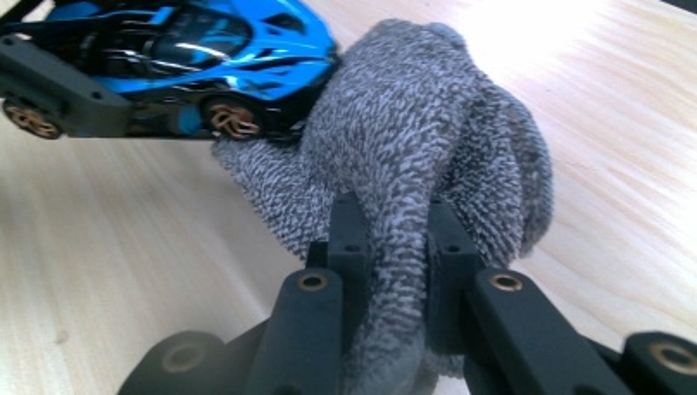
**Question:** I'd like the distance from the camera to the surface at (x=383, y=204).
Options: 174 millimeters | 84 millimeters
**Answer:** 84 millimeters

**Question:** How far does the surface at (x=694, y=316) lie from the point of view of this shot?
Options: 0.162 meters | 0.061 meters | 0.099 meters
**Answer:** 0.162 meters

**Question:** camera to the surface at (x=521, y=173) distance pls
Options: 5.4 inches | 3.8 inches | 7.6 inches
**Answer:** 3.8 inches

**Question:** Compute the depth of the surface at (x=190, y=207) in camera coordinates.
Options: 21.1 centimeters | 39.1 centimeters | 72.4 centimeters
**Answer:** 21.1 centimeters

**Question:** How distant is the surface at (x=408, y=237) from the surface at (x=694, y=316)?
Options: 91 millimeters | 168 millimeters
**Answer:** 168 millimeters

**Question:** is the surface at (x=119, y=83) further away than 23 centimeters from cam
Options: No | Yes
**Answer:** No

